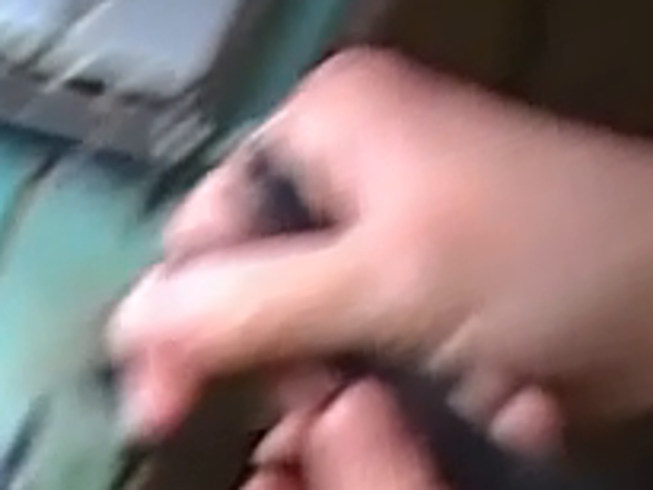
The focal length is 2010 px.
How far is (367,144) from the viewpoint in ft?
1.22

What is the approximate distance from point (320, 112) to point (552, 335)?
59 millimetres

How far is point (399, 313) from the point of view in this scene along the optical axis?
13.91 inches

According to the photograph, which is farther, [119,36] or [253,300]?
[119,36]

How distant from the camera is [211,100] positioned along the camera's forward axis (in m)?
0.39

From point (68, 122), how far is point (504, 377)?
0.09 meters

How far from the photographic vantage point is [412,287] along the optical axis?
1.160ft

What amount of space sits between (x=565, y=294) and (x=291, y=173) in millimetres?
54

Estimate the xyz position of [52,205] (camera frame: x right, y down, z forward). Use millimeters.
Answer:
(-53, -8, 388)

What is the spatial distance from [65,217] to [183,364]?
0.161 feet

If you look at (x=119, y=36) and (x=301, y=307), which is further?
(x=119, y=36)

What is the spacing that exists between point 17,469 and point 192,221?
0.06m

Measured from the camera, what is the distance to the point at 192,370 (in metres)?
0.35

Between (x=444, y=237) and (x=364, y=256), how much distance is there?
0.01m

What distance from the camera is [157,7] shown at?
0.40 meters

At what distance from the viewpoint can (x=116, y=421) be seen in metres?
0.36

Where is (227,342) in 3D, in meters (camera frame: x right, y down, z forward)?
(-0.017, 0.017, 0.352)

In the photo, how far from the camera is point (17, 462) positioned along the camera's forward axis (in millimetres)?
342

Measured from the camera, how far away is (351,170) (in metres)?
0.37

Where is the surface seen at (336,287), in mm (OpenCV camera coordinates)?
(2, 7, 352)
